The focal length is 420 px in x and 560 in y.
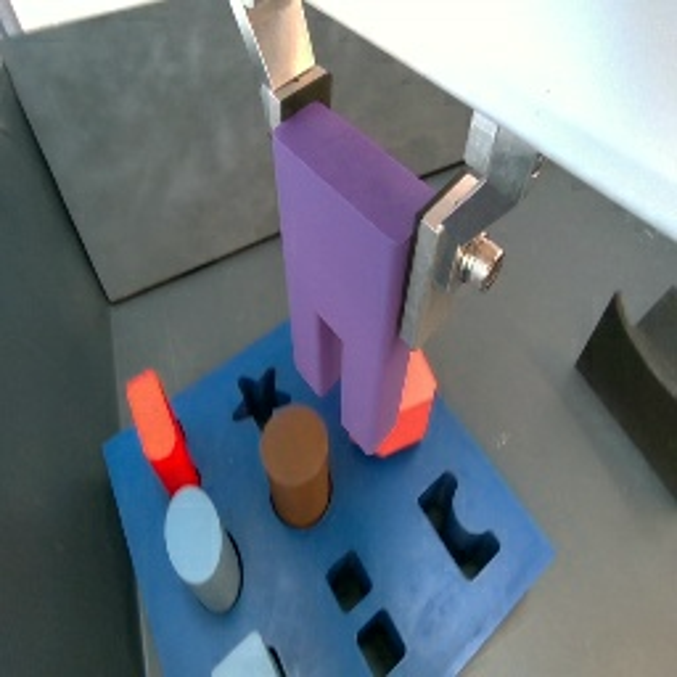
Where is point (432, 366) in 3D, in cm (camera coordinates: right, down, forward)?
(9.7, 1.8, 39.6)

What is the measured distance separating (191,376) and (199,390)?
0.074m

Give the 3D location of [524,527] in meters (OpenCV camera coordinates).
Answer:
(0.128, 0.093, 0.272)

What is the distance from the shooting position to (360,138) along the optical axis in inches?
5.25

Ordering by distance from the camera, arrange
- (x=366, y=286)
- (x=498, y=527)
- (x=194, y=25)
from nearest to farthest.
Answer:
(x=366, y=286) < (x=498, y=527) < (x=194, y=25)

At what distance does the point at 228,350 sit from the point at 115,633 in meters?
0.200

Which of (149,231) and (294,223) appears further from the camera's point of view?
(149,231)

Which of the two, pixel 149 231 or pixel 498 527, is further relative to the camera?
pixel 149 231

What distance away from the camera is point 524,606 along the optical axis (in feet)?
0.968

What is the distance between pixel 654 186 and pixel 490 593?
0.240 meters

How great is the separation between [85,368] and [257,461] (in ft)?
0.582

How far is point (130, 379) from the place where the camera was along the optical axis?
15.59 inches

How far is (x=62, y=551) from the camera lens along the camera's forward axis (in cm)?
25.9

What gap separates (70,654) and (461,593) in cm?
23.2

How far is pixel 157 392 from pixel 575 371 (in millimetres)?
365

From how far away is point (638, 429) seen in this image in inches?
13.56

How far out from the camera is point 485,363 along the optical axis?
15.60 inches

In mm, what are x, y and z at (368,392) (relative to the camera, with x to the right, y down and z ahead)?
(15, 15, 160)

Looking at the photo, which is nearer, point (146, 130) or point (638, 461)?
point (638, 461)

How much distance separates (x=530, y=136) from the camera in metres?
0.072

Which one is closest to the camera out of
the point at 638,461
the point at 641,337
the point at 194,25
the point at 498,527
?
the point at 498,527

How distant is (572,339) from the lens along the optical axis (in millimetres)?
407

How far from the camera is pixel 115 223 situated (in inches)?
16.96
